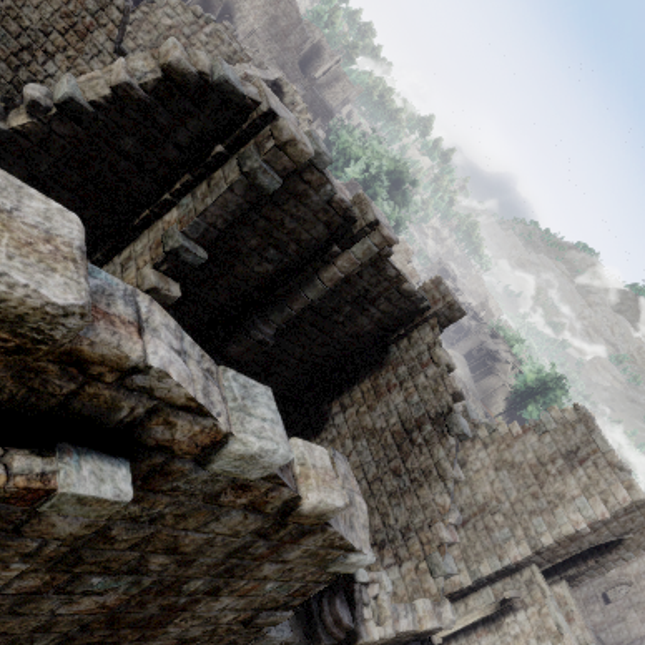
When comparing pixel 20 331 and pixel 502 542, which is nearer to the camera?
pixel 20 331

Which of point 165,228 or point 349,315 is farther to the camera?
point 349,315

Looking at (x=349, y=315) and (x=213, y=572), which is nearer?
(x=213, y=572)

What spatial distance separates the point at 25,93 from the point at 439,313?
1294cm

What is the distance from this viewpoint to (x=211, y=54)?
27966mm

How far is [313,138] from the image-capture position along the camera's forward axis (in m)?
13.3

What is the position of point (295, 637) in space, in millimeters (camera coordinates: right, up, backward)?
(-502, -6051, -9732)

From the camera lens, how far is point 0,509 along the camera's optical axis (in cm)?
300

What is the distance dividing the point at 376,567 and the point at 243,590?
1048 cm

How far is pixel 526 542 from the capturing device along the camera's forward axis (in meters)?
17.6

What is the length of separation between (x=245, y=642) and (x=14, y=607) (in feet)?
16.1

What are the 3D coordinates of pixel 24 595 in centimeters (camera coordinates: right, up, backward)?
(-266, -248, -483)

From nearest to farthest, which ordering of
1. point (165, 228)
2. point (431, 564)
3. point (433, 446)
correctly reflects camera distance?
point (165, 228)
point (431, 564)
point (433, 446)

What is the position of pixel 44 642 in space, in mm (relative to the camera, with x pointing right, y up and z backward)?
(-3048, -3554, -5857)

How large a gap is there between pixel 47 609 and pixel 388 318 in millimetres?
14524

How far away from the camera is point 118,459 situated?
3414 mm

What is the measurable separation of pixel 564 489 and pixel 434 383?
6239 millimetres

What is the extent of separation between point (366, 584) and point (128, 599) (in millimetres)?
6895

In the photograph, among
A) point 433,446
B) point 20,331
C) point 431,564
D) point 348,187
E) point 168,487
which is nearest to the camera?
point 20,331

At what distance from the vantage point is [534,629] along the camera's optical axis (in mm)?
16954

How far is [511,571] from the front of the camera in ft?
59.7

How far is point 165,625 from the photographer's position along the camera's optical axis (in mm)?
6712

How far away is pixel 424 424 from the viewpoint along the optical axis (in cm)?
1696
